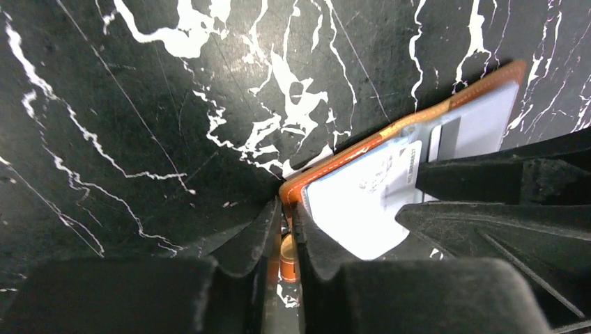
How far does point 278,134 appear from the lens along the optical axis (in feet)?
0.42

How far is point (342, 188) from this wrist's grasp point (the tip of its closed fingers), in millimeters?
30

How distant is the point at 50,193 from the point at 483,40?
19.8cm

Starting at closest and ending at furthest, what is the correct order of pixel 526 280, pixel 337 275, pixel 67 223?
1. pixel 337 275
2. pixel 67 223
3. pixel 526 280

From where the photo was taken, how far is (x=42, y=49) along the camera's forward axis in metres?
0.08

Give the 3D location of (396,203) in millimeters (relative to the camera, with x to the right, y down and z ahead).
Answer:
(62, 20, 177)

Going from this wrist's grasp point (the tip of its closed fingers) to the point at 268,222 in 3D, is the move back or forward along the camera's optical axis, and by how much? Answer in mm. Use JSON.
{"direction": "back", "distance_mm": 39}

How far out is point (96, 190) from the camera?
0.10 meters

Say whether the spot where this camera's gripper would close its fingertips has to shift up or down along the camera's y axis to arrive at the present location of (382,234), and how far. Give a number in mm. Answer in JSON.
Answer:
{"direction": "down", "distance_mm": 23}

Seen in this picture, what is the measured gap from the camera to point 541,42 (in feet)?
0.56

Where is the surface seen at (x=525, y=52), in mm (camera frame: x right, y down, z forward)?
(135, -68, 171)

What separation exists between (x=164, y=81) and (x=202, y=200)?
0.05 m

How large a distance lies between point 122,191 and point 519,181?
0.18 meters

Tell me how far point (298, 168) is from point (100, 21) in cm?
9.2

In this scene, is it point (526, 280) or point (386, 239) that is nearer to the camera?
point (526, 280)

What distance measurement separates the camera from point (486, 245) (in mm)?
136

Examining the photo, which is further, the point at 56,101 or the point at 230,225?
the point at 230,225

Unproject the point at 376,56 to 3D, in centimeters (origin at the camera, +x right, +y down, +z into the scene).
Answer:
(3.6, -4.8, 12.6)

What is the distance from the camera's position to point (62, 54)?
8.0cm

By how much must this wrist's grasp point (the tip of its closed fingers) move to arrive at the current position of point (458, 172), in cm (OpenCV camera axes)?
(9.4, -1.6, 1.3)

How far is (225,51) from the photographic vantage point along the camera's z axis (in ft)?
0.32

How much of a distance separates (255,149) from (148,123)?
4.2 centimetres

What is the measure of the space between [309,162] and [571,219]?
0.10 m

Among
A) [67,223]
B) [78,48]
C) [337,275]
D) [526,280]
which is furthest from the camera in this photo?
[526,280]

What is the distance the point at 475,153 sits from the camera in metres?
0.19

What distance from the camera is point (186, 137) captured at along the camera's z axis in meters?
0.11
